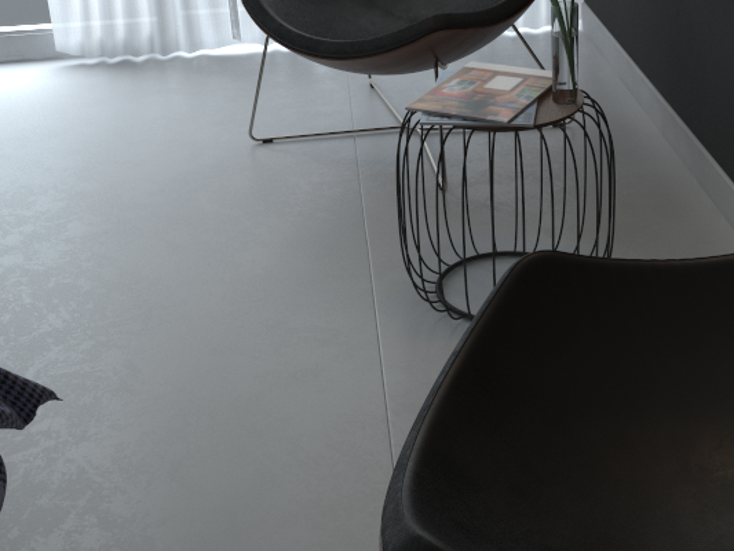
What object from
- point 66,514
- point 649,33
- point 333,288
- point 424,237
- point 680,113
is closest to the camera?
point 66,514

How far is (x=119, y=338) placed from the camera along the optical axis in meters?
2.56

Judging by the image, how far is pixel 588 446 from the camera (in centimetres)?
163

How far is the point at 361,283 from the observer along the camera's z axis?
8.84 ft

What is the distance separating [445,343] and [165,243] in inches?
32.4

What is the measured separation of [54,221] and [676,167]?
159 cm

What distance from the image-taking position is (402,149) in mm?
3354

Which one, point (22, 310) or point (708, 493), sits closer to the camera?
point (708, 493)

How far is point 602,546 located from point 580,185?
1.71 meters

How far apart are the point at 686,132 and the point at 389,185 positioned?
30.9 inches

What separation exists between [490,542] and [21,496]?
1012mm

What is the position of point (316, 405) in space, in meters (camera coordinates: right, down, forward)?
(-0.09, 0.24, 2.29)

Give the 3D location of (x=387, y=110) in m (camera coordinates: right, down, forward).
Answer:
(0.06, -0.49, 3.63)

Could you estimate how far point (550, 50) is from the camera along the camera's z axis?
4.05 meters

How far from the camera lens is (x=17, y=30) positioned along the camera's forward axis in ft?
13.9

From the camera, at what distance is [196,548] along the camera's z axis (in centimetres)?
197

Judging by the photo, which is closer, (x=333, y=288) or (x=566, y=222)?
(x=333, y=288)

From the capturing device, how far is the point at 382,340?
248 cm

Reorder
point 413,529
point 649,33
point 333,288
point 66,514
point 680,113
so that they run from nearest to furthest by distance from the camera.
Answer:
point 413,529, point 66,514, point 333,288, point 680,113, point 649,33

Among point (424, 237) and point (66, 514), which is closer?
point (66, 514)

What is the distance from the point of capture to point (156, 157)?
3.41 m

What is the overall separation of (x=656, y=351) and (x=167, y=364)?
1090 mm

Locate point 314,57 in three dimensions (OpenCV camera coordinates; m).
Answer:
(-0.13, -0.55, 3.06)
